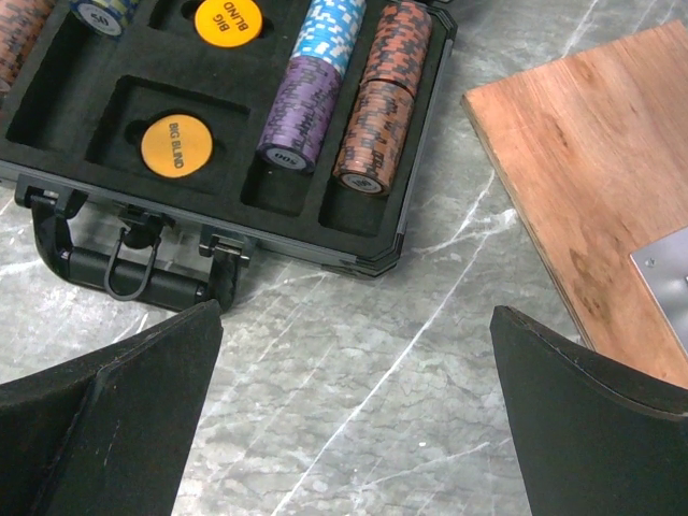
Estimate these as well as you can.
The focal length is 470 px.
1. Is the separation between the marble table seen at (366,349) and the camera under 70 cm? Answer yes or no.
Yes.
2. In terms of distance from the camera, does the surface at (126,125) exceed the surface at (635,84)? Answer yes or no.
No.
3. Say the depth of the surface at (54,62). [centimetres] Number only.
33
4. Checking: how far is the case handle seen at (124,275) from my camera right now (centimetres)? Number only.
32
